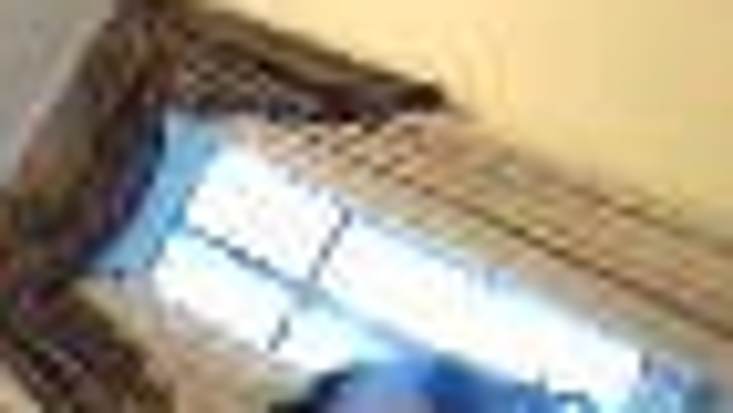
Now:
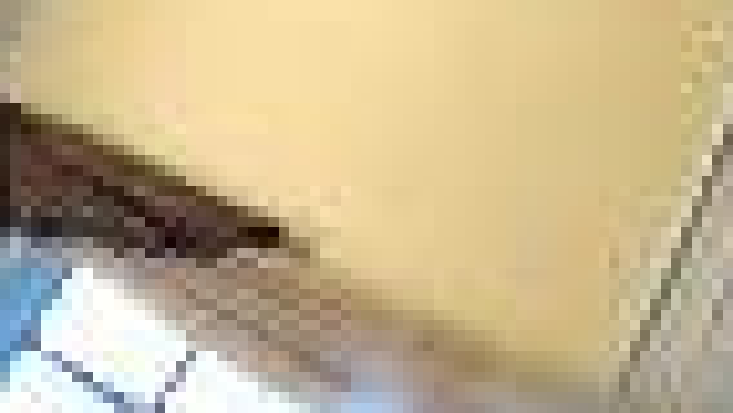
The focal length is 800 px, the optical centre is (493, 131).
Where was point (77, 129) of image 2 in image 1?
[228, 9]
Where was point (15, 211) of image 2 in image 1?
[174, 92]
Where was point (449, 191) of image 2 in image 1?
[601, 47]
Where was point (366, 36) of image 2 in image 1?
out of view
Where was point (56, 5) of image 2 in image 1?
out of view
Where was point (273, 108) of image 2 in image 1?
out of view
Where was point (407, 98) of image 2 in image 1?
out of view
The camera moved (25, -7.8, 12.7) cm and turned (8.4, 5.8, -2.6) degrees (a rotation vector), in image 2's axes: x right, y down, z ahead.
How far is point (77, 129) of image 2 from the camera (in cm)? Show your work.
Same point in image 1: (228, 9)
Lens distortion: too large to triangulate
Depth by eye ≈ 293.0 cm
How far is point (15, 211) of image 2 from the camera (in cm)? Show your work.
Same point in image 1: (174, 92)
Lens distortion: too large to triangulate
Depth by eye ≈ 271.1 cm
